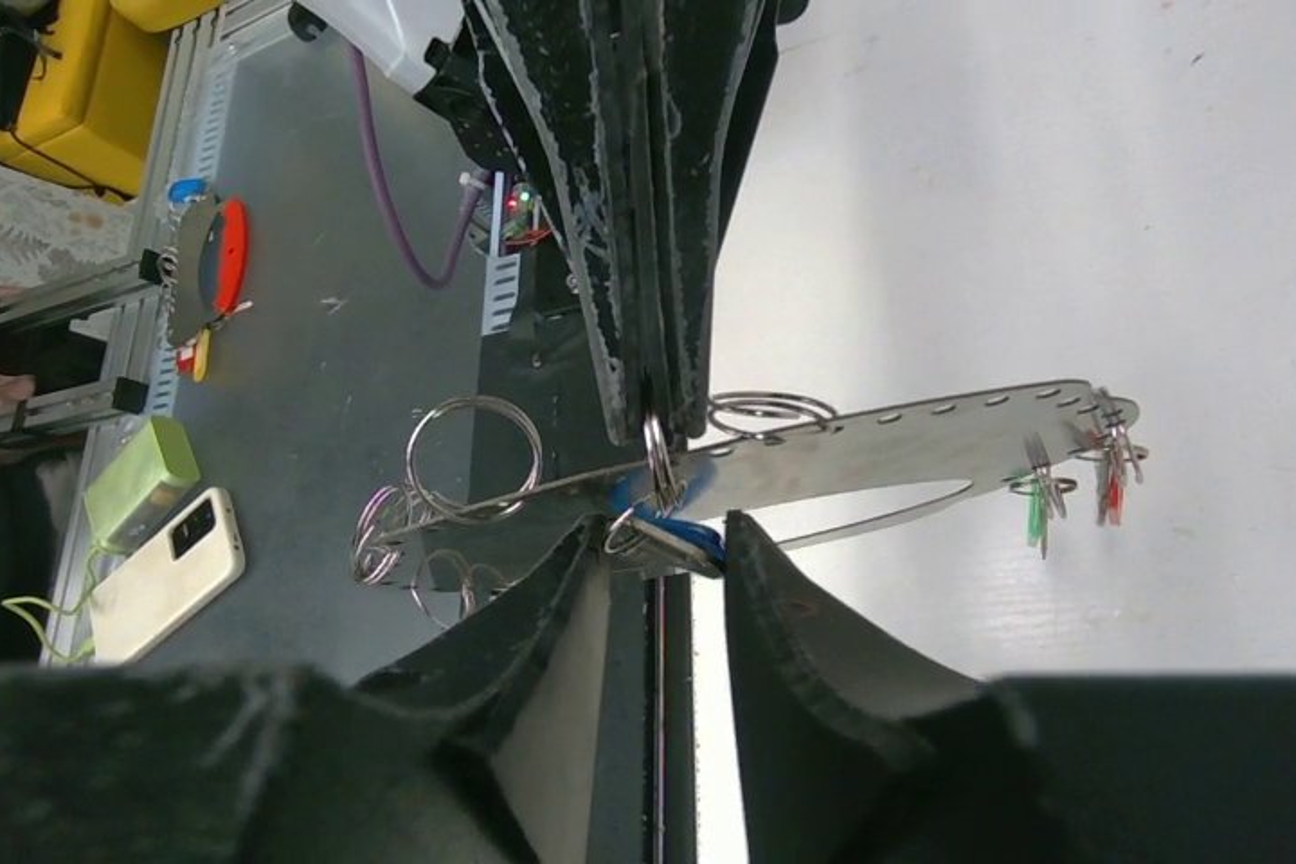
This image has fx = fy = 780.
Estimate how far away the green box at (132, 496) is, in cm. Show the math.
True span ≈ 11.1 cm
Endpoints: (94, 540), (186, 435)
Span in the image = sqrt((186 - 94)^2 + (540 - 435)^2) = 140 px
Depth = focal length * true span / span in the image = 780 * 11.1 / 140 = 61.8 cm
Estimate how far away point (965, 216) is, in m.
0.404
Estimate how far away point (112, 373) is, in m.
0.722
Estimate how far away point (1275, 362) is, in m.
0.328
